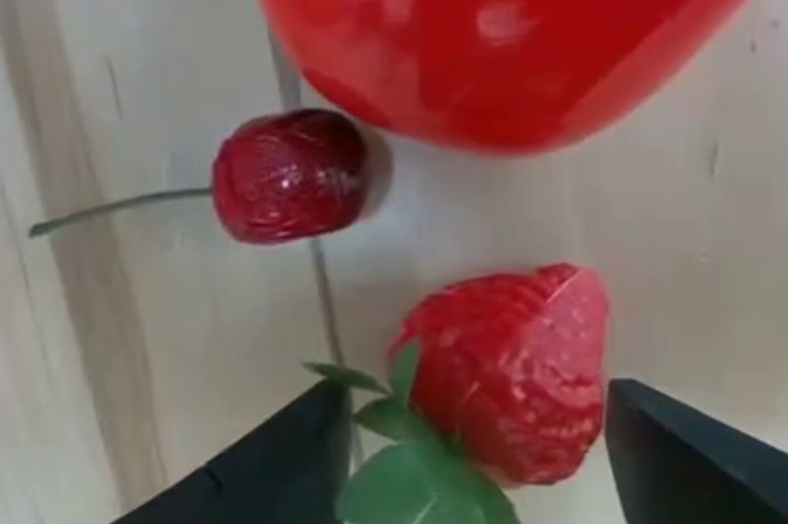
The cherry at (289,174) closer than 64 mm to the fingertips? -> yes
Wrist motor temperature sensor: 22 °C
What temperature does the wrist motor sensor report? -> The wrist motor sensor reports 22 °C.
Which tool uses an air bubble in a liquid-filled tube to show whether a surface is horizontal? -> A spirit level uses an air bubble to show whether a surface is horizontal.
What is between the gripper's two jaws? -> A red strawberry with green leaves
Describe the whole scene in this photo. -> A pale wooden surface is seen from above, with a strawberry between two dark gripper jaws near the bottom. A dark red cherry with a long stem lies to the upper left. Part of a large, glossy, rounded red object shows at the top edge.
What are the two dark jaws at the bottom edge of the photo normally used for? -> They are used for gripping and picking up objects.
